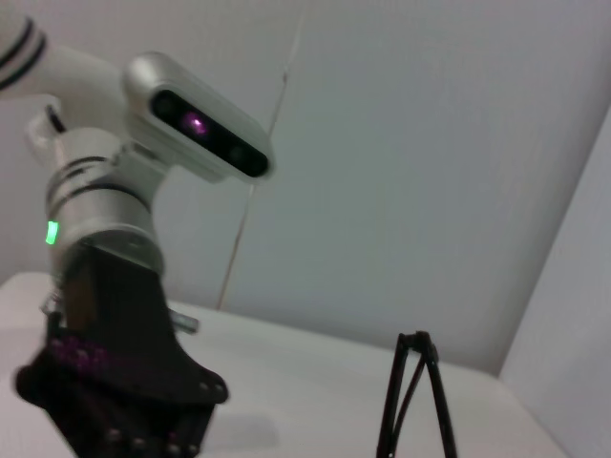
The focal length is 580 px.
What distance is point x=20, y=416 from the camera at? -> The estimated depth of point x=20, y=416 from the camera is 427mm.
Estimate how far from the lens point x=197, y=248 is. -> The distance from the camera to point x=197, y=248 is 720mm.
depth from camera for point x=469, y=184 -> Point x=469, y=184 lies at roughly 763mm from the camera.
